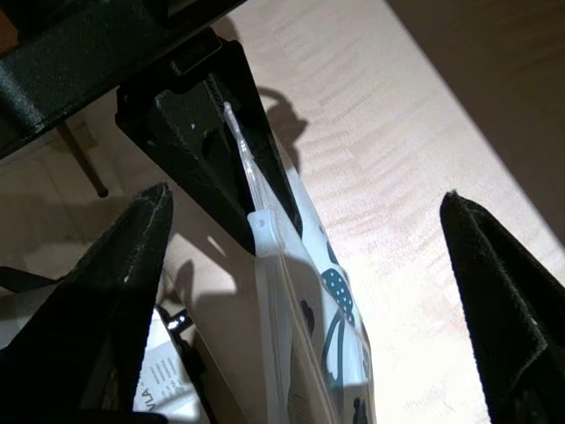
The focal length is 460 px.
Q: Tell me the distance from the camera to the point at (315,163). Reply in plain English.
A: Its depth is about 278 millimetres.
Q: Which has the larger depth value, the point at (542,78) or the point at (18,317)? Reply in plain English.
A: Farther: the point at (18,317)
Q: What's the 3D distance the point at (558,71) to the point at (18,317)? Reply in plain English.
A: About 797 millimetres.
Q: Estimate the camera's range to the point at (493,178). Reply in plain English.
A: Roughly 285 millimetres.
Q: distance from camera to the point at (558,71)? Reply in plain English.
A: It's 307 millimetres away.
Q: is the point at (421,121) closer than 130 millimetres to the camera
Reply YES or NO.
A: NO
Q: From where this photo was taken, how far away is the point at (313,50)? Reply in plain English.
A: Its depth is about 296 millimetres.
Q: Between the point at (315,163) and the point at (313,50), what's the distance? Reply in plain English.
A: It's about 77 millimetres.
